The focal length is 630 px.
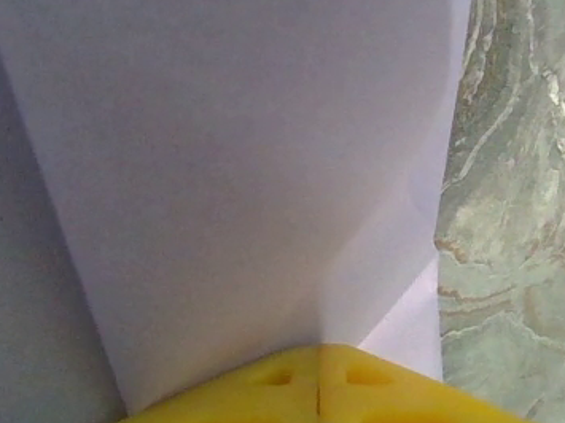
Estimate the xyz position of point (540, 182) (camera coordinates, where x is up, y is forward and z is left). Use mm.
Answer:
(6, 126, -53)

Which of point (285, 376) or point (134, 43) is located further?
point (285, 376)

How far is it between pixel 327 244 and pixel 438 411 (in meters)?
0.03

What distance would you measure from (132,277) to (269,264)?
20 mm

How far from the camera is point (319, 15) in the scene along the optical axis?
72mm

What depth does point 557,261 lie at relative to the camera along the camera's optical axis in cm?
14.8

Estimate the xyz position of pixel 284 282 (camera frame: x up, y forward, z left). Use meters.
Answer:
(-0.009, 0.086, 0.000)

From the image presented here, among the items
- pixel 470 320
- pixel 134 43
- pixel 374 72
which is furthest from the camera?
pixel 470 320

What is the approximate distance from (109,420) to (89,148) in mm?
33

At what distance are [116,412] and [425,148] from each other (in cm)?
5.7

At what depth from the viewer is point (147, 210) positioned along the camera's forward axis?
67 millimetres

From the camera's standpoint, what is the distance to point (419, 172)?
97 millimetres

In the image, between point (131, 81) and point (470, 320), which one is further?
point (470, 320)

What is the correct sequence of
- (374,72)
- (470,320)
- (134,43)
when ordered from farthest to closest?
1. (470,320)
2. (374,72)
3. (134,43)

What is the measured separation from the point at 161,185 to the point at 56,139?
0.043 feet

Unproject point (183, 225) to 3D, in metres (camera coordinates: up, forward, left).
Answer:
(-0.001, 0.071, 0.011)

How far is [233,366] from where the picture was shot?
0.282ft

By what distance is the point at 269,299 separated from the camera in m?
0.09

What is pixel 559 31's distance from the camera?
4.32 inches

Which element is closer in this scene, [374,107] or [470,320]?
[374,107]

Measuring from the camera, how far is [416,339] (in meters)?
0.12

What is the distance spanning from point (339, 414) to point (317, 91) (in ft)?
0.12

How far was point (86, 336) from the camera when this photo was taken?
6.8 centimetres
